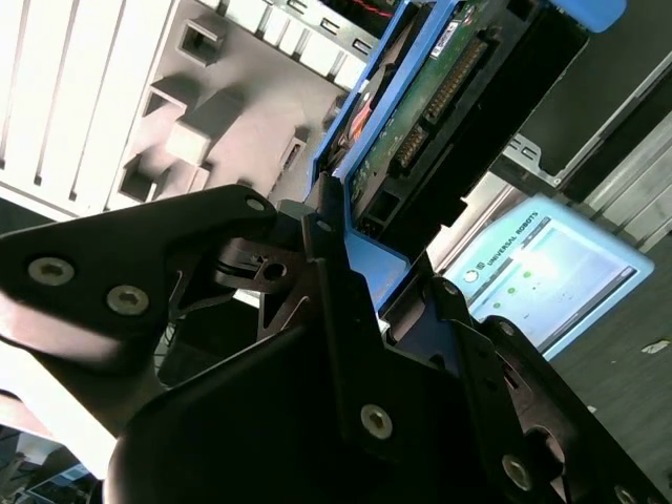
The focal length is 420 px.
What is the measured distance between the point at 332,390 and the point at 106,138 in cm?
47.7

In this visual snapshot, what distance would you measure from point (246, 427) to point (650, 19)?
0.386 metres

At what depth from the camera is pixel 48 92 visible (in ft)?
1.398

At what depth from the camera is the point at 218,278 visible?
0.107 meters

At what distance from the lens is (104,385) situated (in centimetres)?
6.7

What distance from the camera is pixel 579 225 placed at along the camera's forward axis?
1.527 feet

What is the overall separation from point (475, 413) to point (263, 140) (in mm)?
406

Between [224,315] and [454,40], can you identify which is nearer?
[454,40]

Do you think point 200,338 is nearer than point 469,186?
No

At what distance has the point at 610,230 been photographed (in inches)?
20.11

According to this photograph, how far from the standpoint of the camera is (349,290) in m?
0.094

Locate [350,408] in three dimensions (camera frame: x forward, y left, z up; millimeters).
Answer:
(68, -3, -26)

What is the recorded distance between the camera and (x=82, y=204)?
0.494 metres

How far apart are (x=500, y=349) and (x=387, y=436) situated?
0.064m

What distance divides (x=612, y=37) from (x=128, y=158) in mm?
475

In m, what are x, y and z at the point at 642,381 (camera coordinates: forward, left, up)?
(1.852, -1.384, -0.600)

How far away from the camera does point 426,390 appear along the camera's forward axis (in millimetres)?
86

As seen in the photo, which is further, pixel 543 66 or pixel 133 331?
pixel 543 66

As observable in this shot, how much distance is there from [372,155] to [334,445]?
0.109 metres

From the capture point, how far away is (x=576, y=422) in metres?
0.097

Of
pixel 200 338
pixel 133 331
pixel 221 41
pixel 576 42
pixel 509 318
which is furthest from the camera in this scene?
pixel 200 338

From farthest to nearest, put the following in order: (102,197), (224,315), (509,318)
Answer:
(224,315)
(509,318)
(102,197)

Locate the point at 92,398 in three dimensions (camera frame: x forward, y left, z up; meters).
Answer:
(0.064, 0.038, -0.023)
